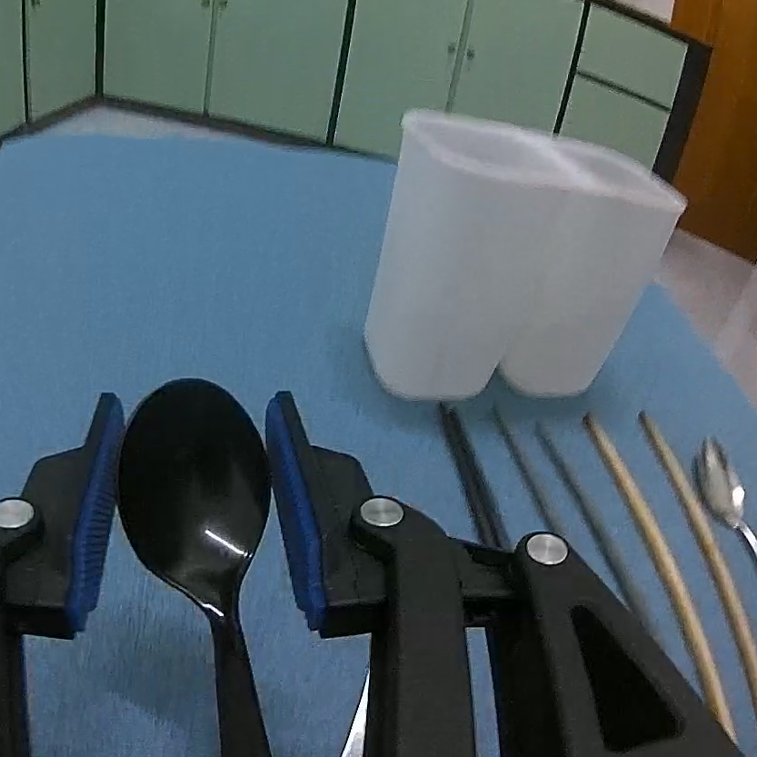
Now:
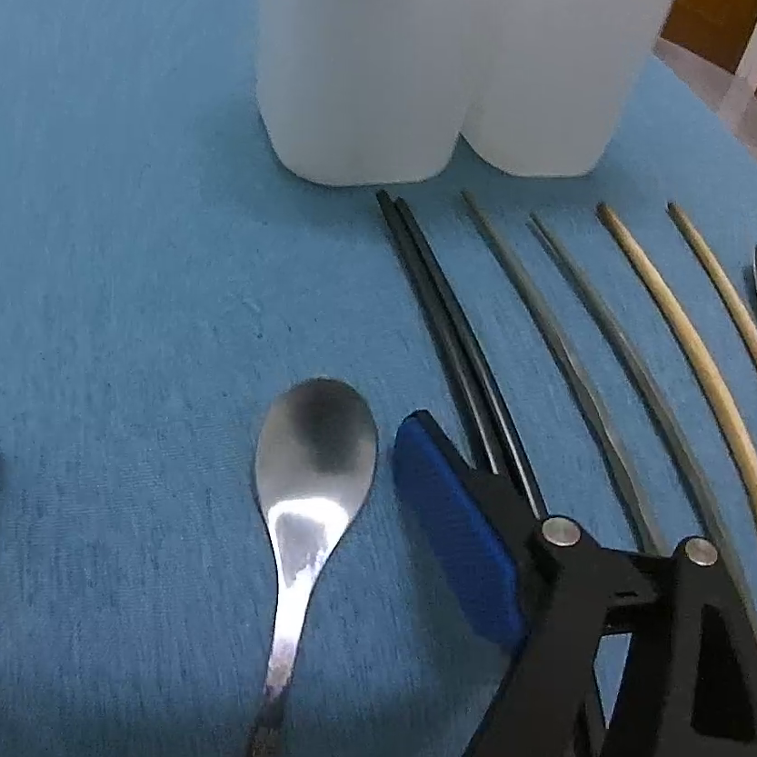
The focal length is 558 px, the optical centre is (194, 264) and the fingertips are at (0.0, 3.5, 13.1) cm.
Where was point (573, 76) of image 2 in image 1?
[576, 331]
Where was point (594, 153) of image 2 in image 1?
[587, 379]
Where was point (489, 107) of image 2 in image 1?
[519, 350]
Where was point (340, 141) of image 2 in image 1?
[421, 370]
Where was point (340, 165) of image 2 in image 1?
[418, 385]
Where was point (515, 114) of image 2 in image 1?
[535, 355]
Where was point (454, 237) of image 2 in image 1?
[486, 439]
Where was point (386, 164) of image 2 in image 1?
[448, 385]
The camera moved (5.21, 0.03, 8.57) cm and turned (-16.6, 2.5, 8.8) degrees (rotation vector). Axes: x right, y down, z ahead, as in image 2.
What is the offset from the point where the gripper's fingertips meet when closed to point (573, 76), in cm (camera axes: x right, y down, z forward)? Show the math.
Match in image 1: (576, 331)
Lens distortion: too large to triangulate
Depth ~ 14.8 cm
Right of the camera ~ 12.8 cm
Down from the camera ~ -6.3 cm
Offset = (right, down, depth) - fingertips = (12.8, -6.3, 14.8) - (0.0, 3.5, 13.1) = (12.8, -9.8, 1.7) cm
Between the fingers? no
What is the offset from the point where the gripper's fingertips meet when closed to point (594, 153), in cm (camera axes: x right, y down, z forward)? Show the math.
Match in image 1: (587, 379)
Lens distortion: too large to triangulate
Depth ~ 17.4 cm
Right of the camera ~ 15.7 cm
Down from the camera ~ -4.4 cm
Offset = (right, down, depth) - fingertips = (15.7, -4.4, 17.4) - (0.0, 3.5, 13.1) = (15.7, -7.9, 4.3) cm
Between the fingers? no
